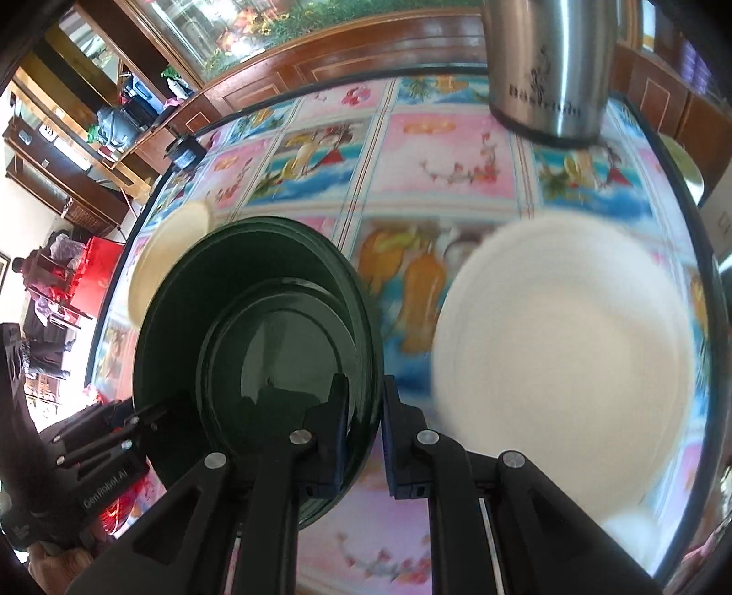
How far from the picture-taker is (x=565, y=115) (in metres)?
0.144

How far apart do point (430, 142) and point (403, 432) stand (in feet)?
0.809

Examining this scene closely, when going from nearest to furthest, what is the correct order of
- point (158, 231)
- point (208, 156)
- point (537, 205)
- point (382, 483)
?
point (382, 483)
point (537, 205)
point (158, 231)
point (208, 156)

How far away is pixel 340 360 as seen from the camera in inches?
6.35

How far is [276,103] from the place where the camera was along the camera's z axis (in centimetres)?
35.2

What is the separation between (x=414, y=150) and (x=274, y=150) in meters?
0.181

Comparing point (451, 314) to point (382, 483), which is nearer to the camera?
point (451, 314)

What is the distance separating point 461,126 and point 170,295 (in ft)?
0.957

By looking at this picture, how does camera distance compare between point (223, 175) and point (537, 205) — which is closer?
point (537, 205)

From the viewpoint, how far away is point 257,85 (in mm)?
850

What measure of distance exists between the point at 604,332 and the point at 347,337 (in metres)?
0.166

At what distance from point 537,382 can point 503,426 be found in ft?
0.109

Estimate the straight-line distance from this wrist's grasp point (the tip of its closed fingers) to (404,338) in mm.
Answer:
54

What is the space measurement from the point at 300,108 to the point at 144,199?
220.1 centimetres

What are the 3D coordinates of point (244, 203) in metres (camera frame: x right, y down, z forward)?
(-0.131, -0.118, 0.277)

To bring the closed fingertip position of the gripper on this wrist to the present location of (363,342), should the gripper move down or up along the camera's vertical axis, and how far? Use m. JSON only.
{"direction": "up", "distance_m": 0.024}

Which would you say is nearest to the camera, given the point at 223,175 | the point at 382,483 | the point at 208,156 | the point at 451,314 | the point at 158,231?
the point at 451,314

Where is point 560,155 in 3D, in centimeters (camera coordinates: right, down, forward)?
(17.7, -13.8, 17.9)

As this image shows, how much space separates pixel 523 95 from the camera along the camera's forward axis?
0.153 metres

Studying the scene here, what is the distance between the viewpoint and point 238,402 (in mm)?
173

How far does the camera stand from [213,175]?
0.334 m

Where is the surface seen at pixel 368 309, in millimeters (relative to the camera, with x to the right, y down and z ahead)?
(2, 0, 111)

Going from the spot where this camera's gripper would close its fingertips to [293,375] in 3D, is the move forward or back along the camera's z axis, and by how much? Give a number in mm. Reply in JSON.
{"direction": "forward", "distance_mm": 39}

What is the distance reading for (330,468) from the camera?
0.227ft

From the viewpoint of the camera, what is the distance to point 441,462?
6.6 cm

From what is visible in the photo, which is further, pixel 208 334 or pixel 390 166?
pixel 390 166

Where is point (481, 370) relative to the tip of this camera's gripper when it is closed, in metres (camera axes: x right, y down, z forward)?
(0.058, -0.006, 0.001)
